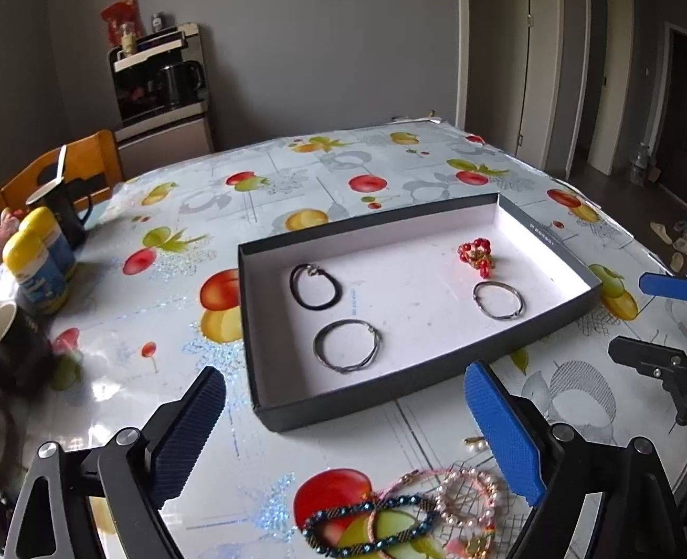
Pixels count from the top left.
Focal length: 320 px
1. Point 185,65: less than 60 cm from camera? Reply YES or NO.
NO
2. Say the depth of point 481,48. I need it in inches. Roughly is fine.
Estimated at 62 in.
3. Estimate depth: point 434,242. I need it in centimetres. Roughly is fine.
Somewhere near 33 cm.
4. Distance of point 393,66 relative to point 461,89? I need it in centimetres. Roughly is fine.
~44 cm
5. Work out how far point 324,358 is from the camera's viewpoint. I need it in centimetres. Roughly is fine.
Roughly 24 cm.
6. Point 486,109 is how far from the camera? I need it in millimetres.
1896 mm or so.
